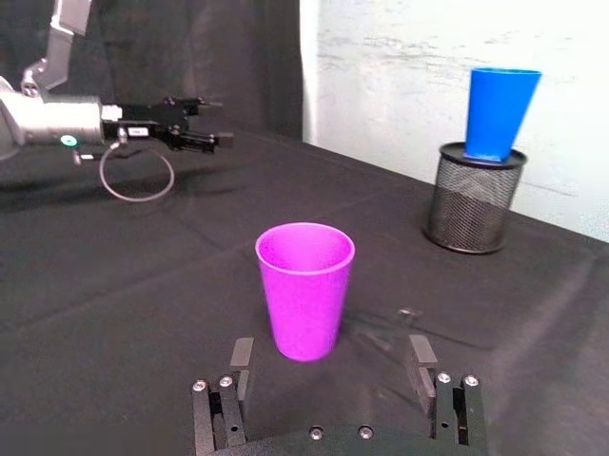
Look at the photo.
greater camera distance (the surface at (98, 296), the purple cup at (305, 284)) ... the surface at (98, 296)
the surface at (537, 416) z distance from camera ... 9 inches
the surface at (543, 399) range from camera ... 9 inches
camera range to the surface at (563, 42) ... 24 inches
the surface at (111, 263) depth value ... 15 inches
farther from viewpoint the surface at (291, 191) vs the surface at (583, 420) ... the surface at (291, 191)
